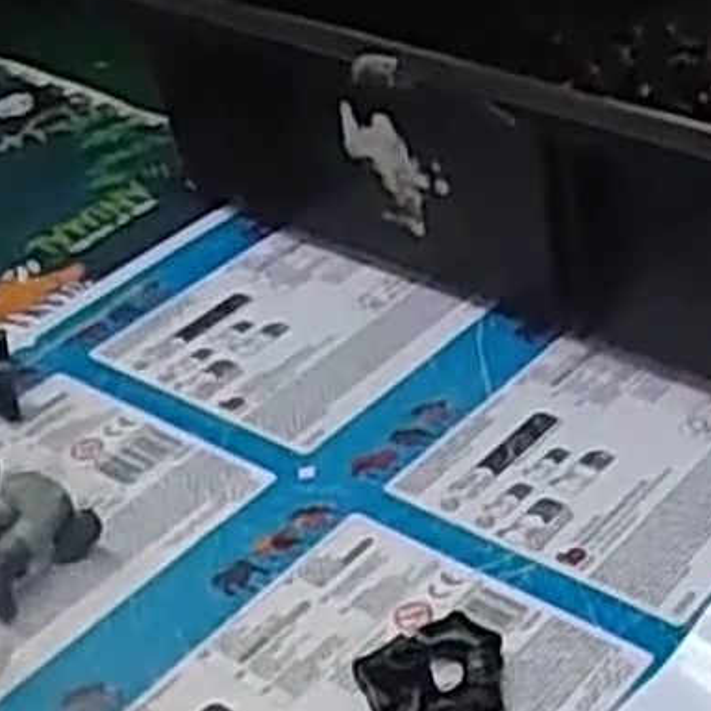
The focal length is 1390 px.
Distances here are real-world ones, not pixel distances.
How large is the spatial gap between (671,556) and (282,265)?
21.5cm

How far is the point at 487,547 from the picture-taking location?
404 mm

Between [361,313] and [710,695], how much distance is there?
22.7cm

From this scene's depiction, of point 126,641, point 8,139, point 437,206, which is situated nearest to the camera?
point 126,641

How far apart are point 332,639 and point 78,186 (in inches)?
11.80

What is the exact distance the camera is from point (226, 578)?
409 mm

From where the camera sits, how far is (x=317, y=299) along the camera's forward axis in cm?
52.4

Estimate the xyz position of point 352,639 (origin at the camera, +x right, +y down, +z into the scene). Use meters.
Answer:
(-0.001, 0.078, 0.382)

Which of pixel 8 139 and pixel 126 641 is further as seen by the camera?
pixel 8 139

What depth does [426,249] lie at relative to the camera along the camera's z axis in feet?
1.678

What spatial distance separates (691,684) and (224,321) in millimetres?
246

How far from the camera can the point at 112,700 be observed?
0.377m

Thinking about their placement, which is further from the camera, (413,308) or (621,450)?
(413,308)

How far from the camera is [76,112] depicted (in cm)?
67.9

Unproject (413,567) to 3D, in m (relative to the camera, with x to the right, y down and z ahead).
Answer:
(0.017, 0.061, 0.400)

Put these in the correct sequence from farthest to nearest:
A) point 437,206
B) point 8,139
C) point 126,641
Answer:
point 8,139
point 437,206
point 126,641

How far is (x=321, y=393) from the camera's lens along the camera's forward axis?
47.8 cm

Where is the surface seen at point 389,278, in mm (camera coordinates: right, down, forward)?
(13, -28, 523)

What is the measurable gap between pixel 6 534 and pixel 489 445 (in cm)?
14.6

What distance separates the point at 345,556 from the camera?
0.407m

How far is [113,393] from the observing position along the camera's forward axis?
50.0 cm

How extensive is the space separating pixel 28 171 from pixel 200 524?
0.862 ft
